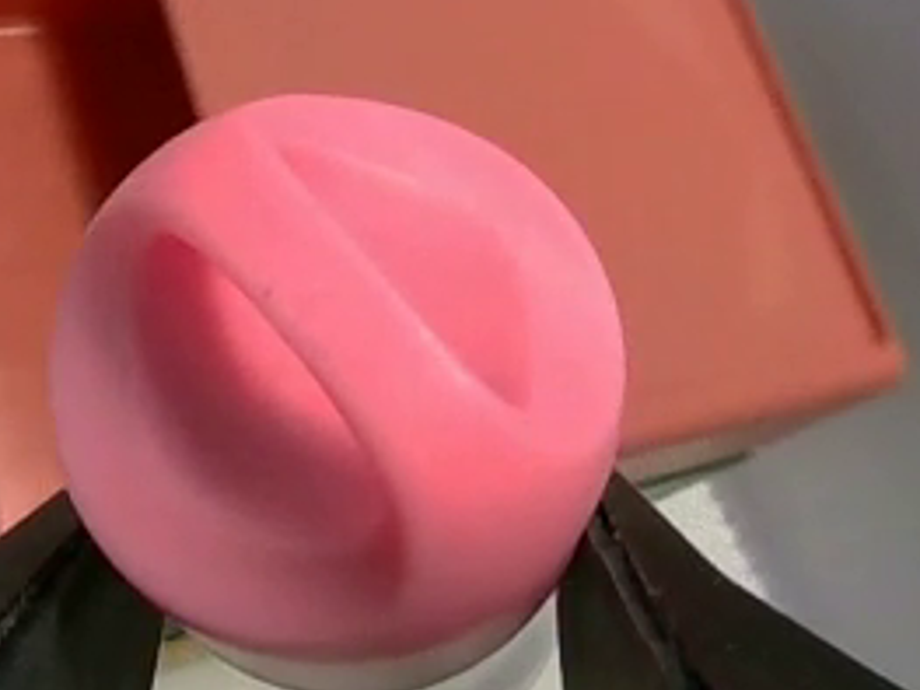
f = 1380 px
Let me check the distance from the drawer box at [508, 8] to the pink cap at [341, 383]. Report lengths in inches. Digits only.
12.6
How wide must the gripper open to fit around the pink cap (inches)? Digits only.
1.8
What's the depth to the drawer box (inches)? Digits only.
15.9
